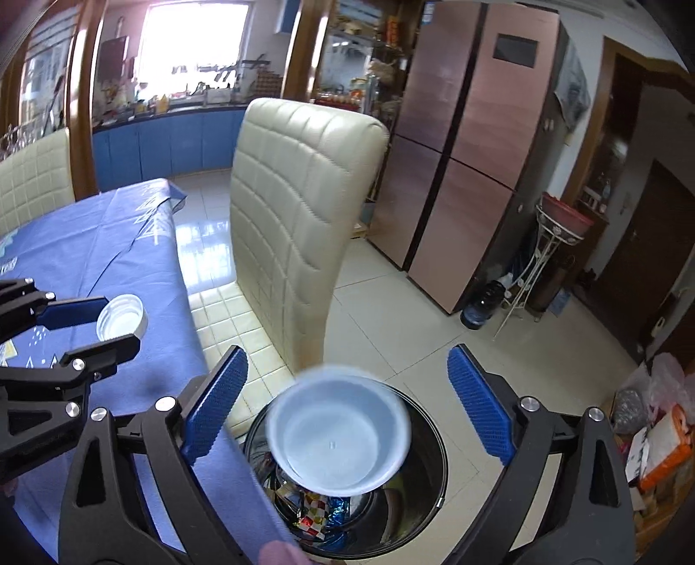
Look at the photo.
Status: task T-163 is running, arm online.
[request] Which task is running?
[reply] The running task is T-163.
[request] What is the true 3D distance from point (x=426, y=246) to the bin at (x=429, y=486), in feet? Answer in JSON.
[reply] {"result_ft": 4.5}
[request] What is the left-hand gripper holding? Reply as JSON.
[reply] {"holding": "small white cap"}
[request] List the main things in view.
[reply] Table, chairs, fridge, bin, bowl, cabinets, window, grippers
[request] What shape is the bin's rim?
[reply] Round
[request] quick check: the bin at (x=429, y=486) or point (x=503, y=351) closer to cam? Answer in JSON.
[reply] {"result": "bin at (x=429, y=486)"}
